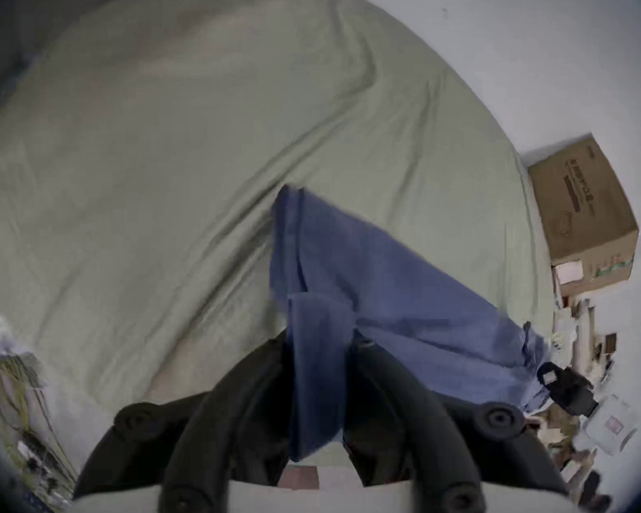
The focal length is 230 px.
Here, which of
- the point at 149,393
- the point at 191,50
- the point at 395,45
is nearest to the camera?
the point at 149,393

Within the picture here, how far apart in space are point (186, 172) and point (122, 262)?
0.227ft

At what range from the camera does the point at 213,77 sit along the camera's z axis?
143 millimetres

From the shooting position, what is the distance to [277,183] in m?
0.153

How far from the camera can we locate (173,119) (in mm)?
123

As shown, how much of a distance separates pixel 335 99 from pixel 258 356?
23.8 centimetres

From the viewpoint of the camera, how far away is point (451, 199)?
10.35 inches

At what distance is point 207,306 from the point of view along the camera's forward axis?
0.120 meters

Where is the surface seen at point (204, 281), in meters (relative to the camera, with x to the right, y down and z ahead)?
(-0.066, 0.015, 0.121)

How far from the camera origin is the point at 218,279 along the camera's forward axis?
0.411ft

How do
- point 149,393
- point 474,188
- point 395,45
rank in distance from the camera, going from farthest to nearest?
point 395,45
point 474,188
point 149,393

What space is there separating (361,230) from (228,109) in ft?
0.470

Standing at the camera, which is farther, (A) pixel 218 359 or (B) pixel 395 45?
(B) pixel 395 45

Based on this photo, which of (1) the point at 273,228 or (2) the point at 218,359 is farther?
(1) the point at 273,228

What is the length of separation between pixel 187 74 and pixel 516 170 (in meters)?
0.980

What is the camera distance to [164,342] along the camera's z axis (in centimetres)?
10.4

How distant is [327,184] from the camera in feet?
0.568

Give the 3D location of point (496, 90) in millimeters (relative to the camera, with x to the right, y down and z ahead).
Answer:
(787, -708, 629)

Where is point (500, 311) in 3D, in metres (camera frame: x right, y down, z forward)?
(0.268, 0.089, 0.272)

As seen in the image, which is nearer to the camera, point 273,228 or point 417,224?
point 273,228

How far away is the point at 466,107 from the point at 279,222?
667mm

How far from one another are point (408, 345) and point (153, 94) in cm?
29.7

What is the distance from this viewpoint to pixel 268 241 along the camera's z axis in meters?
0.145
